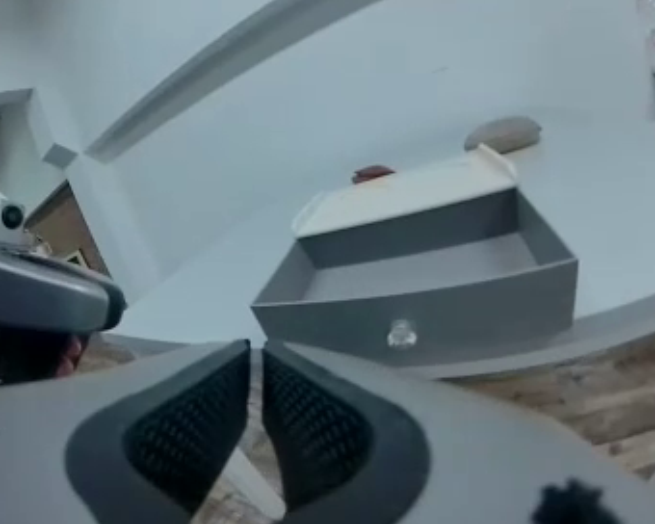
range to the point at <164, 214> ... 176cm.
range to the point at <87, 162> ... 167cm.
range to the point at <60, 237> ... 271cm.
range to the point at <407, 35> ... 88cm.
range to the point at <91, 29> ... 106cm.
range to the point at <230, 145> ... 133cm.
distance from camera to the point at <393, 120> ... 106cm.
